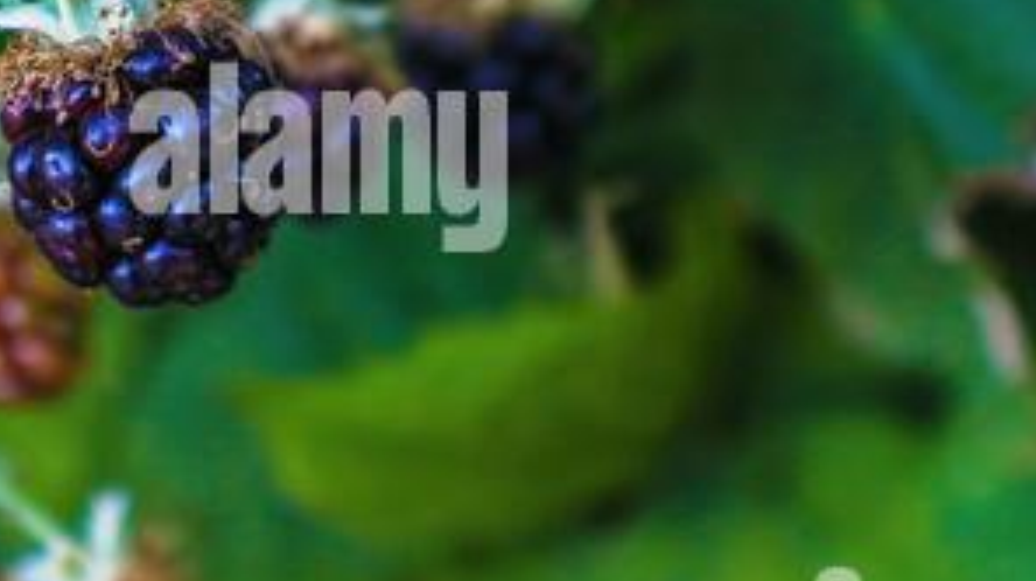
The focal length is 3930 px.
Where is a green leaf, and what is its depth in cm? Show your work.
Location: (505, 411)
Edge pixels: (288, 488), (736, 320)
Size in pixels = √((736 − 288)² + (488 − 320)²) = 478 px
Real size ≈ 3.9 cm
Depth = focal length × real size / size in pixels = 3930 × 3.9 / 478 = 32.1 cm
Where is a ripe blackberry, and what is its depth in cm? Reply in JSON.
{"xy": [106, 155], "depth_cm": 22.1}
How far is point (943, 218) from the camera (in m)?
0.300
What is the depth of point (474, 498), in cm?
32.7
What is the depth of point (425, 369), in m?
0.312
